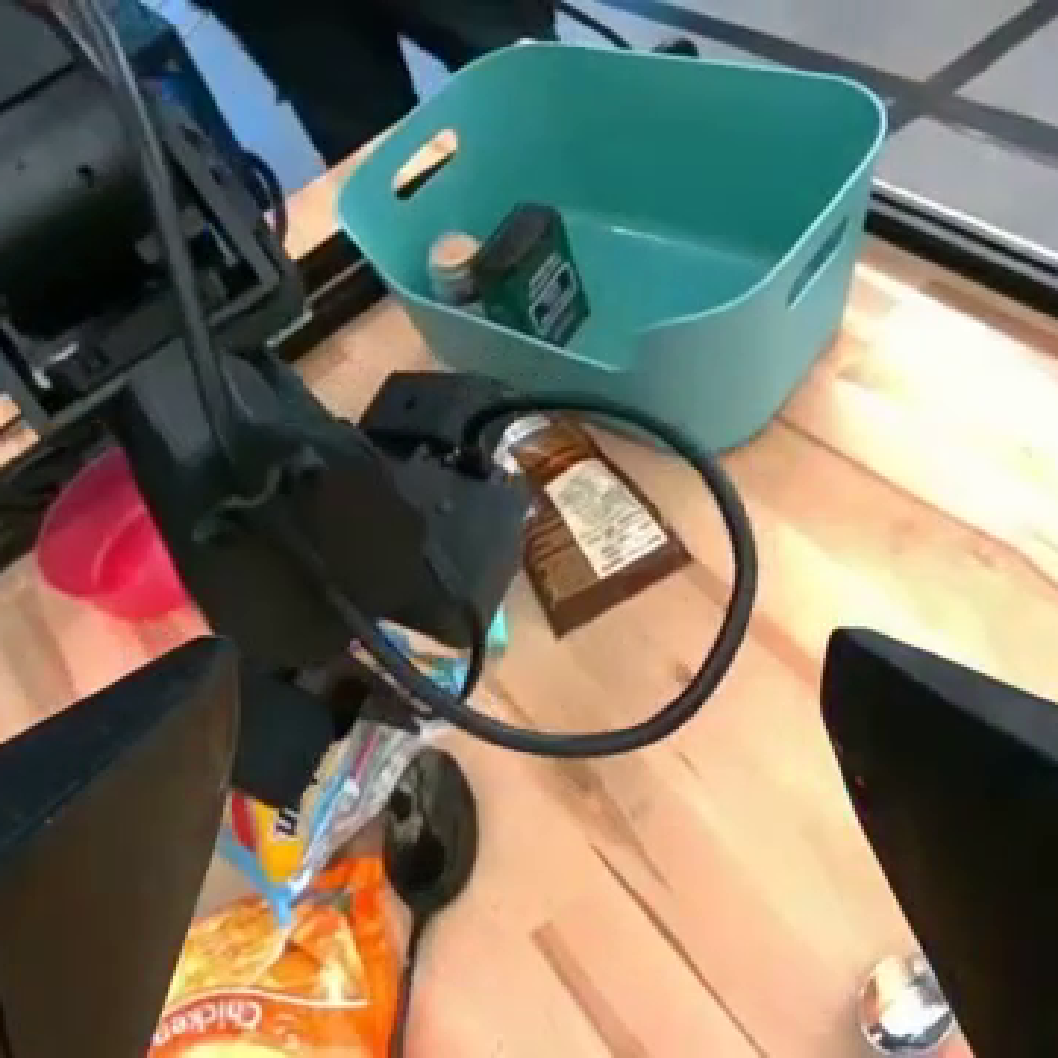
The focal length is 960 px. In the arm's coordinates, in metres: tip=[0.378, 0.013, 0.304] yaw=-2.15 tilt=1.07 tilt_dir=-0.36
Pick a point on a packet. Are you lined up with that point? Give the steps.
Packet: at (280, 988)
Going straight down, the gripper lands: below the image
Error right in the image ~ -0.196 m
Error up in the image ~ 0.038 m
Image right, in the arm's axes = (cos(yaw), sin(yaw)) = (cos(-2.15), sin(-2.15)) = (-0.547, -0.837)
Image up, in the arm's axes = (-sin(yaw), cos(yaw)) = (0.837, -0.547)
Move = error right * image right + error up * image up = -0.196 * (-0.547, -0.837) + 0.038 * (0.837, -0.547) = (0.139, 0.143) m
Target = tip + move = (0.378, 0.013) + (0.139, 0.143) = (0.517, 0.156) m
Length of the move = sqrt(0.139**2 + 0.143**2) = 0.199 m
Lined up (within 0.02 m)? 0.199 >= 0.02, so no
